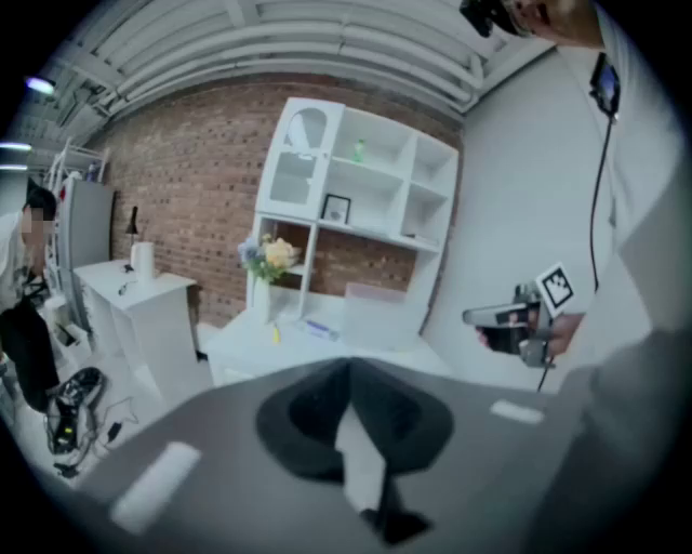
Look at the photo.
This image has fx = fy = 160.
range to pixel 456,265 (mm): 1098
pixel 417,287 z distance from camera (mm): 1026
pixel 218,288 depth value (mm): 1046
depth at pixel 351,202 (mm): 964
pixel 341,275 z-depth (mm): 1124
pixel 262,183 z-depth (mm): 656
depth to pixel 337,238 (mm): 1068
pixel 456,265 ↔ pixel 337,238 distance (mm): 910
